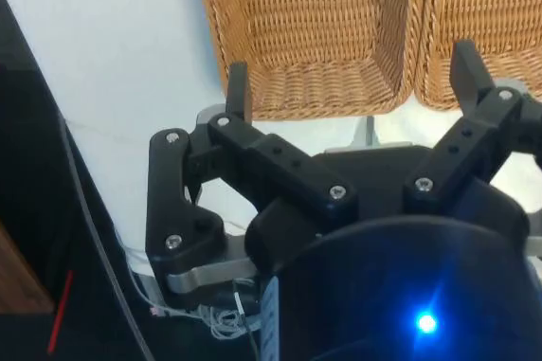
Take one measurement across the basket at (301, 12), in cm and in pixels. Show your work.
Real span ≈ 19.7 cm
Endpoints: (207, 12), (422, 12)
Span in the image = 422 − 207 = 215 px
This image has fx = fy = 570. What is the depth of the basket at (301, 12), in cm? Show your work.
Distance from the camera = focal length × real span / span in the image = 570 × 19.7 / 215 = 52.2 cm
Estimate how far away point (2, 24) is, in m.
1.60
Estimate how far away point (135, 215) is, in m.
0.86
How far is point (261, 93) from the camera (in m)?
0.64
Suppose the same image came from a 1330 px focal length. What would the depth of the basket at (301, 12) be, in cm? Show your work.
Distance from the camera = focal length × real span / span in the image = 1330 × 19.7 / 215 = 121.9 cm
